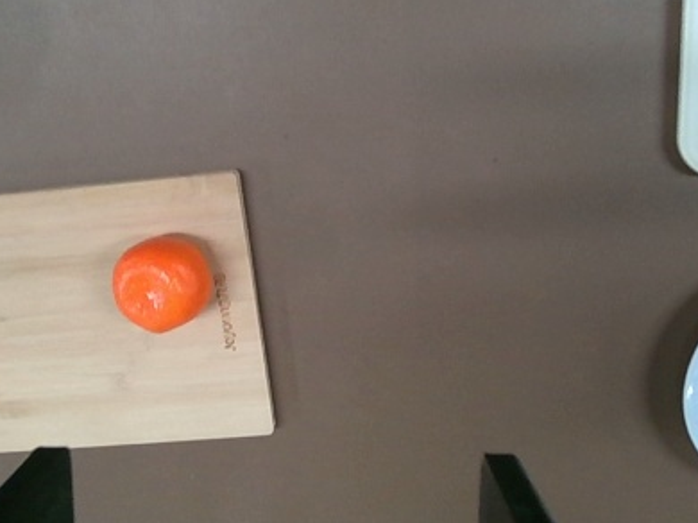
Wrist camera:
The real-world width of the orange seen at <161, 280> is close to 2.9 in.
